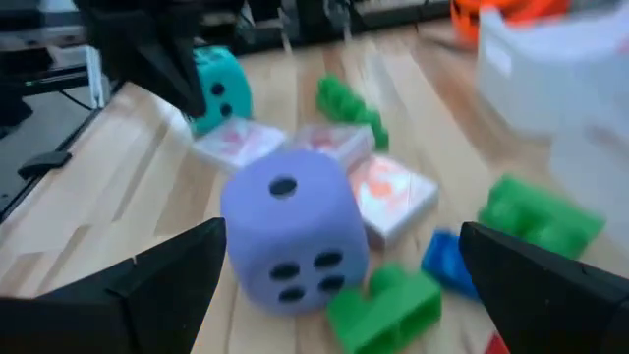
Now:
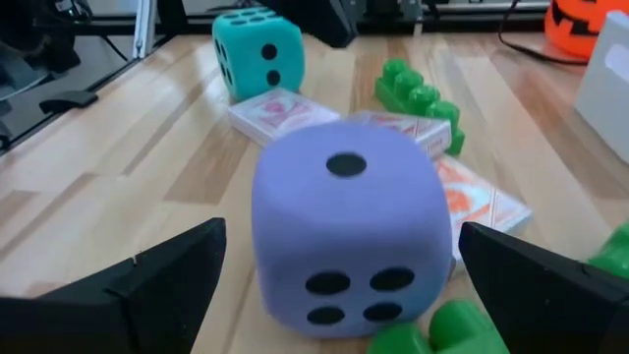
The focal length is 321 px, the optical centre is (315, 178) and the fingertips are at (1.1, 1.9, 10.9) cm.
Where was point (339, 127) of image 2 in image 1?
[278, 158]
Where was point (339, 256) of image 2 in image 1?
[289, 251]
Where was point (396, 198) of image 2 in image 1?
[319, 205]
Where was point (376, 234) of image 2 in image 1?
[309, 232]
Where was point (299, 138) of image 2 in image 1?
[248, 172]
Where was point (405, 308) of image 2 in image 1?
[346, 277]
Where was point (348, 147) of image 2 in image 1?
[283, 173]
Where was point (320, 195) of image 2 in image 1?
[268, 211]
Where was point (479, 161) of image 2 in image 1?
[403, 150]
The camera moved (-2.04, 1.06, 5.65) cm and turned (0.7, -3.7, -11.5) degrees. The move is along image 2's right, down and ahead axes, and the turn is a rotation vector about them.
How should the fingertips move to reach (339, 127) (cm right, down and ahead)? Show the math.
Same point in image 1: (278, 158)
Lens distortion: small
With the camera's turn undone = (278, 158) rotated by (-0.7, 3.7, 11.5) degrees = (303, 157)
Parallax in x = 303 - 339 = -36 px
Pixels from centre = 303 - 315 = -12 px
Depth = (focal length × move right - pixels from centre × move ahead) / parallax = (321 × (-2.04) - (-12) × 5.65) / (-36) = (-654.84 - (-67.8)) / (-36) = -587.04 / (-36) = 16.3 cm
Right of the camera = (x - centre x) × depth / focal length = (339 - 315) × 16.3 / 321 = 1.2 cm
Down from the camera = (y - centre y) × depth / focal length = (127 - 178) × 16.3 / 321 = -2.6 cm
From the fingertips = (right, down, depth) - fingertips = (1.2, -2.6, 16.3) - (1.1, 1.9, 10.9) = (0.1, -4.5, 5.4) cm
Between the fingers? no
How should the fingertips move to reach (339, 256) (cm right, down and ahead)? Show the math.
Same point in image 1: (289, 251)
Lens distortion: small
With the camera's turn undone = (289, 251) rotated by (-0.7, 3.7, 11.5) degrees = (295, 250)
Parallax in x = 295 - 339 = -44 px
Pixels from centre = 295 - 315 = -20 px
Depth = (focal length × move right - pixels from centre × move ahead) / parallax = (321 × (-2.04) - (-20) × 5.65) / (-44) = (-654.84 - (-113)) / (-44) = -541.84 / (-44) = 12.3 cm
Right of the camera = (x - centre x) × depth / focal length = (339 - 315) × 12.3 / 321 = 0.9 cm
Down from the camera = (y - centre y) × depth / focal length = (256 - 178) × 12.3 / 321 = 3.0 cm
From the fingertips = (right, down, depth) - fingertips = (0.9, 3.0, 12.3) - (1.1, 1.9, 10.9) = (-0.2, 1.1, 1.4) cm
Between the fingers? maybe
